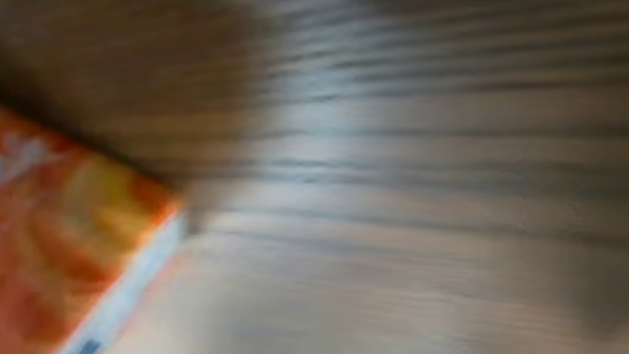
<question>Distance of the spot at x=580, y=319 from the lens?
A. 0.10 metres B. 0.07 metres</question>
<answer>A</answer>
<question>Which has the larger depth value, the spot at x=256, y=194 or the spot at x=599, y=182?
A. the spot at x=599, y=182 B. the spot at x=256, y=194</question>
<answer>B</answer>
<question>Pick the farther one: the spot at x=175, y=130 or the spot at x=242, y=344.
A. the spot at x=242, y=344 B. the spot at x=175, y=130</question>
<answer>A</answer>
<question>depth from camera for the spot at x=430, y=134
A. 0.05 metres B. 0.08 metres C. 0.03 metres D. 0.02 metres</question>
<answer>B</answer>
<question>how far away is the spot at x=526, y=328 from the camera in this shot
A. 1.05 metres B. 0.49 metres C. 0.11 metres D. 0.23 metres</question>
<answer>C</answer>
